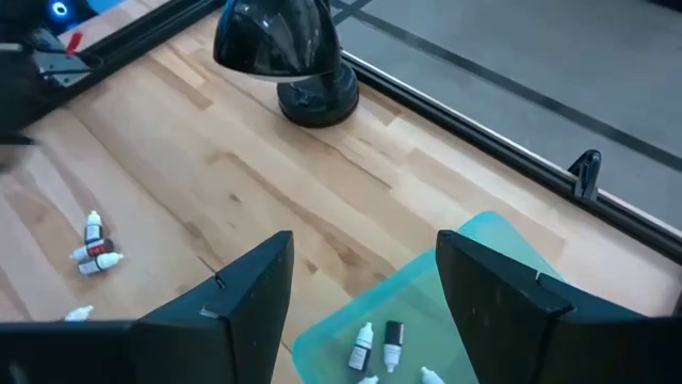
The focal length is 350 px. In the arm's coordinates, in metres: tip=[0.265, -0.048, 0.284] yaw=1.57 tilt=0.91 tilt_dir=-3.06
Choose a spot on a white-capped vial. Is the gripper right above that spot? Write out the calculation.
White-capped vial: at (104, 260)
Spot straight below the gripper: (380, 353)
Offset right in the picture ~ -0.325 m
Offset up in the picture ~ 0.101 m
Picture right, in the arm's axes = (cos(yaw), sin(yaw)) = (cos(1.57), sin(1.57)) = (0.001, 1.000)
Picture up, in the arm's axes = (-sin(yaw), cos(yaw)) = (-1.000, 0.001)
Move = offset right * picture right + offset up * picture up = -0.325 * (0.001, 1.000) + 0.101 * (-1.000, 0.001) = (-0.101, -0.325) m
Goal = tip + move = (0.265, -0.048) + (-0.101, -0.325) = (0.164, -0.373) m
Distance to move = sqrt((-0.101)**2 + (-0.325)**2) = 0.340 m
Lined up (within 0.02 m)? 0.340 >= 0.02, so no
